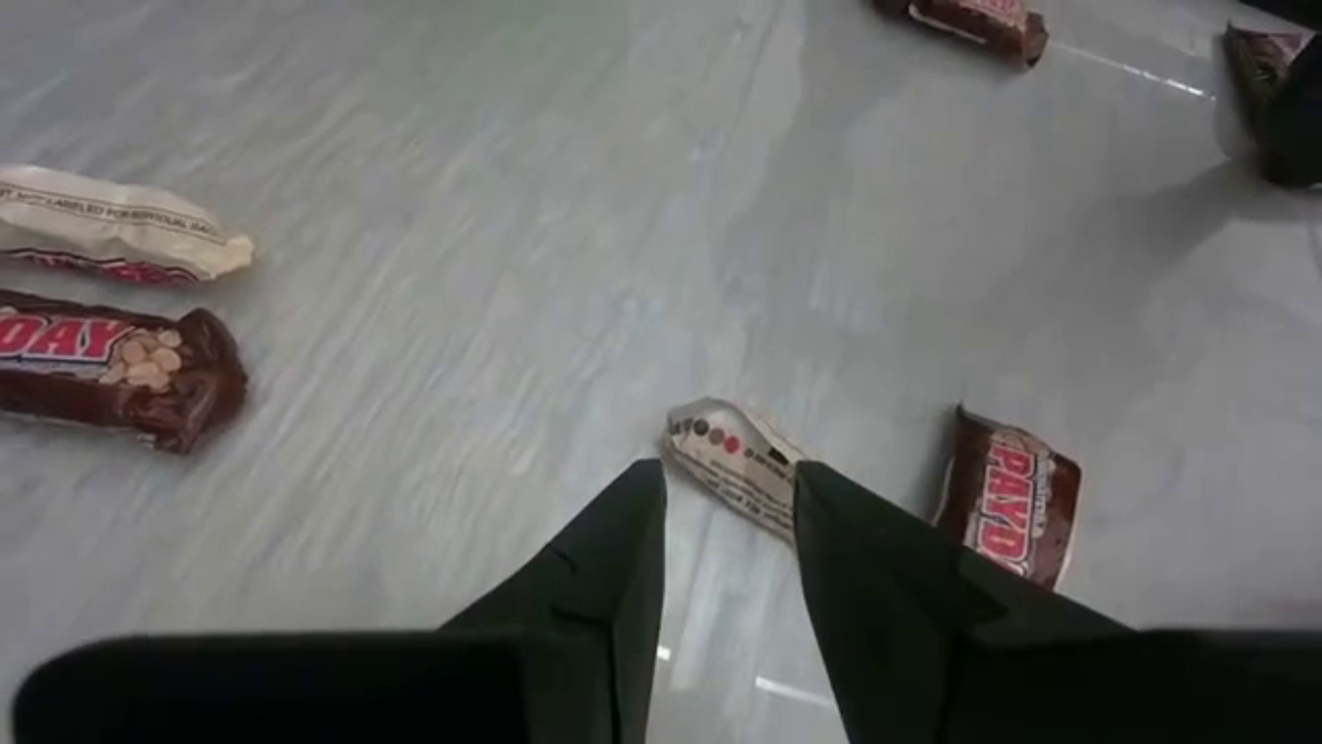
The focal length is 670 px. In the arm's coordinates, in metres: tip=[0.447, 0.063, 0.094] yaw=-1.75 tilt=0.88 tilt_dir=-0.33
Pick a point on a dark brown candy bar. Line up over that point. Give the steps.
Dark brown candy bar: at (108, 368)
Going straight down, the gripper lands at: (643, 597)
Gap right in the image: about -0.137 m
Gap up in the image: about 0.041 m
Image right, in the arm's axes = (cos(yaw), sin(yaw)) = (cos(-1.75), sin(-1.75)) = (-0.178, -0.984)
Image up, in the arm's axes = (-sin(yaw), cos(yaw)) = (0.984, -0.178)
Move = gap right * image right + gap up * image up = -0.137 * (-0.178, -0.984) + 0.041 * (0.984, -0.178) = (0.065, 0.128) m
New position = tip + move = (0.447, 0.063) + (0.065, 0.128) = (0.512, 0.191) m
Distance to move = sqrt(0.065^2 + 0.128^2) = 0.144 m
Lined up before moving (within 0.02 m)? 0.144 >= 0.02, so no
